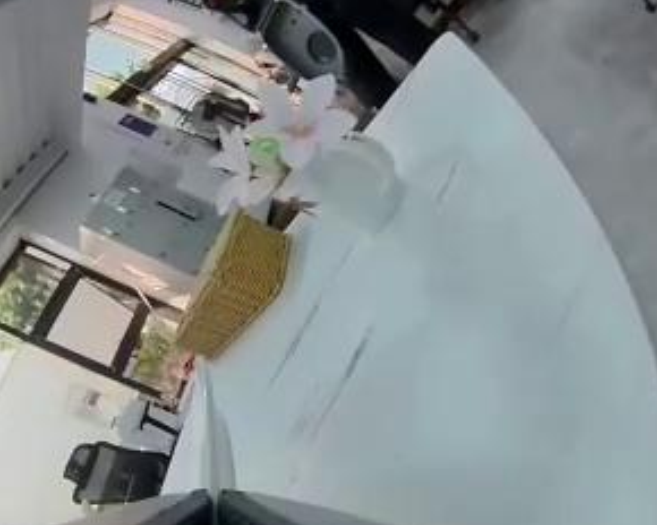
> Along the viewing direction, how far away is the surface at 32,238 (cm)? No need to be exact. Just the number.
268
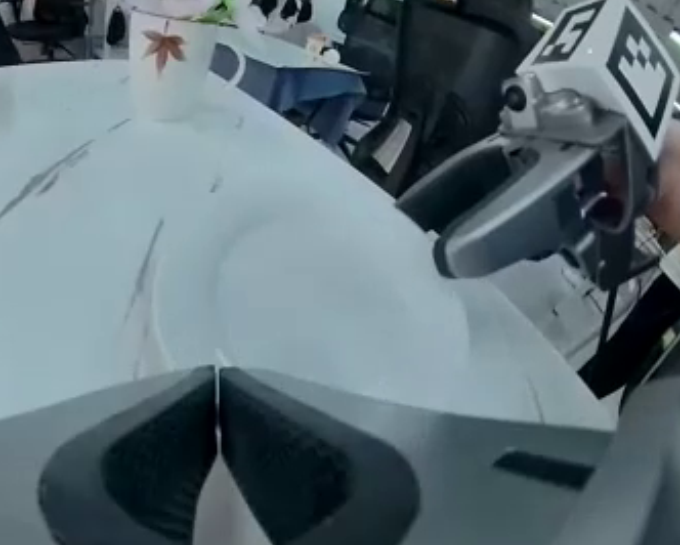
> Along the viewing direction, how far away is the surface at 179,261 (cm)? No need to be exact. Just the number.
14
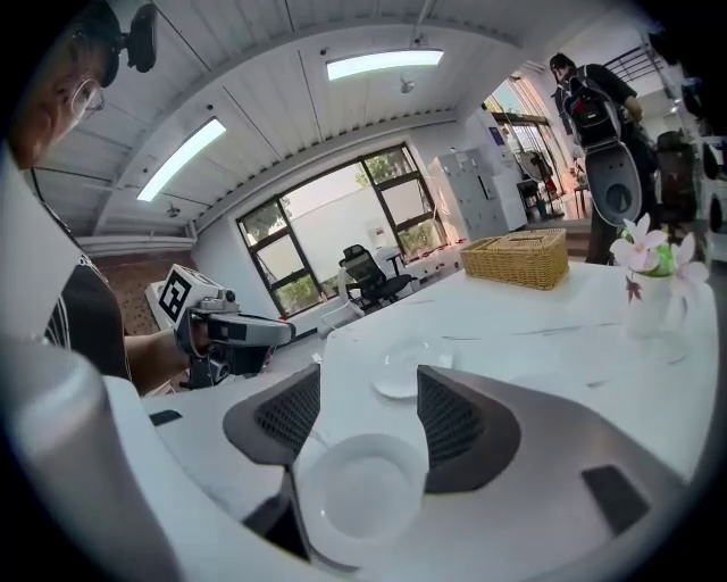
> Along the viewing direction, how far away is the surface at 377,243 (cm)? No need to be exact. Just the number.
267
